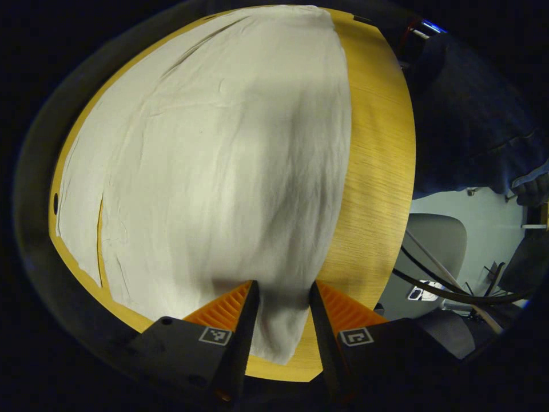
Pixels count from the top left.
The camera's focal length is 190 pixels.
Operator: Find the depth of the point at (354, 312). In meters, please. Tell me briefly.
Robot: Along the camera's viewing axis, the point at (354, 312) is 0.081 m out.
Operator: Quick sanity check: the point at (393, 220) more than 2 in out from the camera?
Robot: Yes
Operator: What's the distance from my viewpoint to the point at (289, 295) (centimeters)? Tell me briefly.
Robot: The range from the camera to the point at (289, 295) is 12.4 cm.
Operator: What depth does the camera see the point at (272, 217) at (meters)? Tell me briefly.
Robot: The camera is separated from the point at (272, 217) by 0.126 m.
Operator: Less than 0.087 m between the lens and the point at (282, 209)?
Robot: No
